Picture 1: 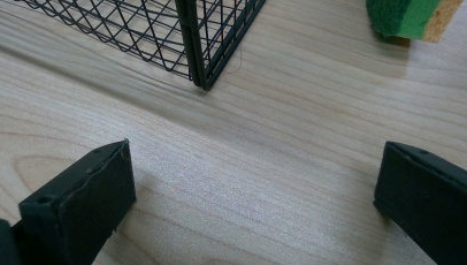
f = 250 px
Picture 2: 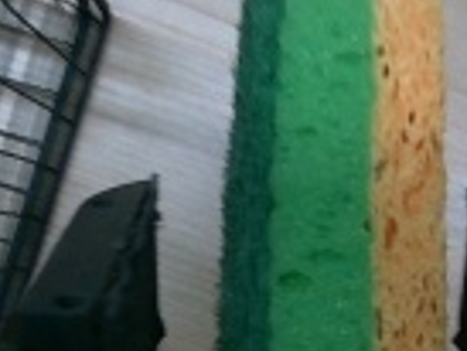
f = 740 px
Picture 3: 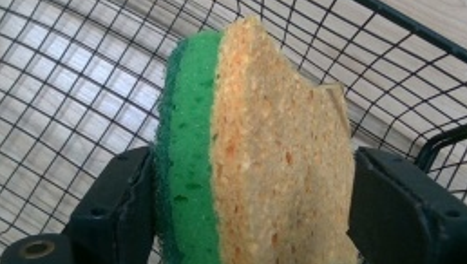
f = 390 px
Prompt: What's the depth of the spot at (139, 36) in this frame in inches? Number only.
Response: 7.7

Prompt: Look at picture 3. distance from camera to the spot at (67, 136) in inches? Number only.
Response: 7.2

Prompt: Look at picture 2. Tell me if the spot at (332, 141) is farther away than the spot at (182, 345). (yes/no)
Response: No

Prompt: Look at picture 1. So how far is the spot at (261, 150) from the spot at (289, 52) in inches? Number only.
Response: 2.2

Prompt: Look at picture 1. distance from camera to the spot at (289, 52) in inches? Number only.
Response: 5.1

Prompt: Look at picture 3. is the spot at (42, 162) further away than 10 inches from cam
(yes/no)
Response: No

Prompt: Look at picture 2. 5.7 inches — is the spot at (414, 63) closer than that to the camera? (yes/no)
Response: Yes

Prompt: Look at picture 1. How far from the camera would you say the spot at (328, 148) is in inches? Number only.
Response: 4.1

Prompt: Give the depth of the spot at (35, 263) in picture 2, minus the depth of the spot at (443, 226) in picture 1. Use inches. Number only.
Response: 5.0

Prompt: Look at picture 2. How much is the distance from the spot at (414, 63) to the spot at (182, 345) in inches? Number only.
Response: 4.5

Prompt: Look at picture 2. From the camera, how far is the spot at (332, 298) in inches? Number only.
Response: 3.4

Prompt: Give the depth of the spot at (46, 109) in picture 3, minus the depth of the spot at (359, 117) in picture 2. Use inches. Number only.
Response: 3.8

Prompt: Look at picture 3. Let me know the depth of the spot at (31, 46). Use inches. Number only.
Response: 7.6

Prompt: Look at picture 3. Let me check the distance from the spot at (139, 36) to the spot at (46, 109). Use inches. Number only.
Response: 2.3

